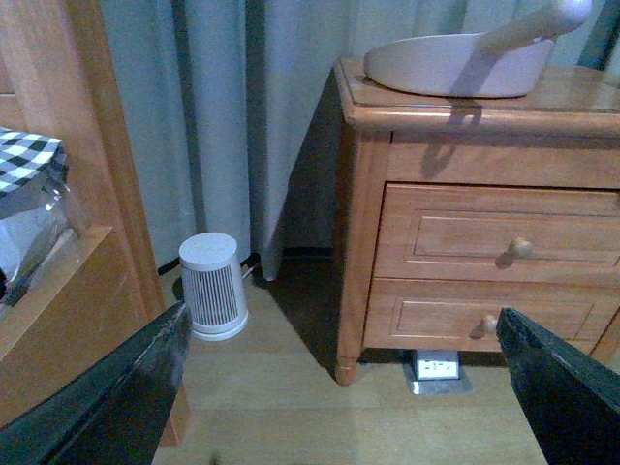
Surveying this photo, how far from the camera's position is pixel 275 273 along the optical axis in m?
0.903

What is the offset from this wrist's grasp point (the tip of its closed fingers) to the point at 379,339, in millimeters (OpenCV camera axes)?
(106, 146, 534)

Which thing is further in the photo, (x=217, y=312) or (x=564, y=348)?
(x=217, y=312)

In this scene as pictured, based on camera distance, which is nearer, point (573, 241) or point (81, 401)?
point (81, 401)

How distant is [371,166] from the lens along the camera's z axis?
470 mm

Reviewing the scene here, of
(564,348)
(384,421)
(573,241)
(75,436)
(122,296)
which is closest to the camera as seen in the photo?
(75,436)

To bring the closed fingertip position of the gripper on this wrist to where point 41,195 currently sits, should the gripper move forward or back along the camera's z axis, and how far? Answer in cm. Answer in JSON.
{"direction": "forward", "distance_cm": 22.7}

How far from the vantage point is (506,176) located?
1.560ft

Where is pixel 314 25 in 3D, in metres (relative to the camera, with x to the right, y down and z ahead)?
(0.009, -0.398, 0.721)

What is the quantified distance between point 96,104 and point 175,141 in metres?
0.449

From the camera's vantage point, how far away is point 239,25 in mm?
674

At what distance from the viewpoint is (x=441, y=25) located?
684 millimetres

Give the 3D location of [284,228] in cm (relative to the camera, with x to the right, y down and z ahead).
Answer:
(-6.1, -2.3, 94.4)

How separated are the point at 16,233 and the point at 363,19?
2.161 ft

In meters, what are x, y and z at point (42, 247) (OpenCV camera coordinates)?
(-0.229, 0.008, 0.327)

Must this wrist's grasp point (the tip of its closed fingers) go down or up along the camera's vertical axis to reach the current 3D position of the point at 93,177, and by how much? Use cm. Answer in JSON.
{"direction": "up", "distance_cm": 8.0}

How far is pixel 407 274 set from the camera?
1.846ft

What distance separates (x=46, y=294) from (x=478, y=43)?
49.3 centimetres

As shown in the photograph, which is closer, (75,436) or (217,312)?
(75,436)

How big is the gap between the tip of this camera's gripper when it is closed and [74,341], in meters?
0.312

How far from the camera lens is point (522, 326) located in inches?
3.62

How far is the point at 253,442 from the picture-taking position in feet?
2.048

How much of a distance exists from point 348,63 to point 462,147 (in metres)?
0.354

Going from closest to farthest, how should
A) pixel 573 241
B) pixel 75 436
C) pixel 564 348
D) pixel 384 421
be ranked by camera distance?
pixel 75 436 → pixel 564 348 → pixel 573 241 → pixel 384 421

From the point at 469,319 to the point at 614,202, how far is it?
0.808 ft

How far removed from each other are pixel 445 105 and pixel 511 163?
0.375 ft

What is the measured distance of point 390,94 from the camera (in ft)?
1.579
